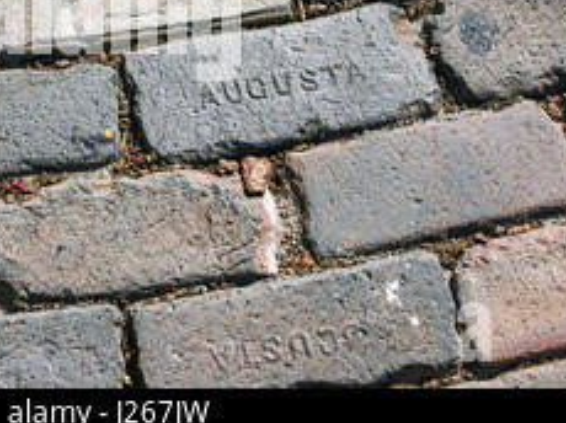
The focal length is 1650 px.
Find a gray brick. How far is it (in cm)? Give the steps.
Pixel: (306, 330)
Opposite edges: (139, 350), (454, 313)
Size in the image = sqrt((454 - 139)**2 + (350 - 313)**2) = 317 px
True size ~ 20.9 cm
Distance from the camera = focal length * true size / size in the image = 1650 * 20.9 / 317 = 108.8 cm
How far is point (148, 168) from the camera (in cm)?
111.3
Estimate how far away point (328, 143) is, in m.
1.12
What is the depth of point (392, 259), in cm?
110.0
